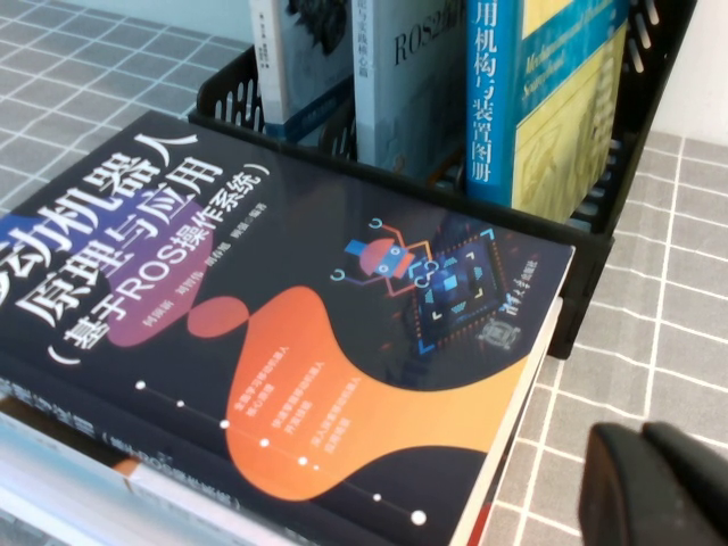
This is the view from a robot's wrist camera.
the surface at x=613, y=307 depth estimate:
0.429 m
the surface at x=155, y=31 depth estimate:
0.661 m
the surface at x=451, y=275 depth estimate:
0.304 m
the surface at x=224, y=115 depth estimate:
0.458 m
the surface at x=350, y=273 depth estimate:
0.305 m
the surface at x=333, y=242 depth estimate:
0.319 m
